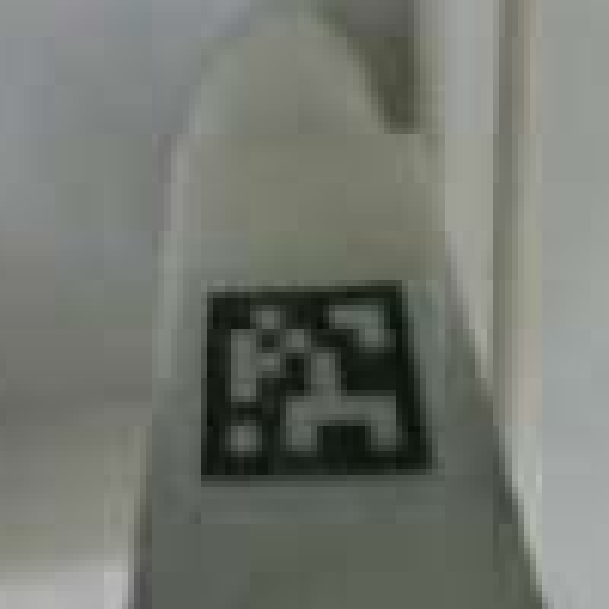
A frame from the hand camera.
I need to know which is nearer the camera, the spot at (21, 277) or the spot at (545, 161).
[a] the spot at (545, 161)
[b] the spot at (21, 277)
[a] the spot at (545, 161)
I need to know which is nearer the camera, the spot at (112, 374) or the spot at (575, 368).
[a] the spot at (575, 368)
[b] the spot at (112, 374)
[a] the spot at (575, 368)
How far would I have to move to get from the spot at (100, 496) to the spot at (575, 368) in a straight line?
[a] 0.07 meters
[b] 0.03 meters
[a] 0.07 meters
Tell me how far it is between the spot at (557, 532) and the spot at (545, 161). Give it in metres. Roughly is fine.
0.03 meters
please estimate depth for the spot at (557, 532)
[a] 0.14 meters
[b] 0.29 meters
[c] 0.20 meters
[a] 0.14 meters
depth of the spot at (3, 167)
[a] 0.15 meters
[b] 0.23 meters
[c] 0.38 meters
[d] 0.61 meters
[a] 0.15 meters
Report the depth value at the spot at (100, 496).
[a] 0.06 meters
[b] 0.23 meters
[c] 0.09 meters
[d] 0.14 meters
[d] 0.14 meters
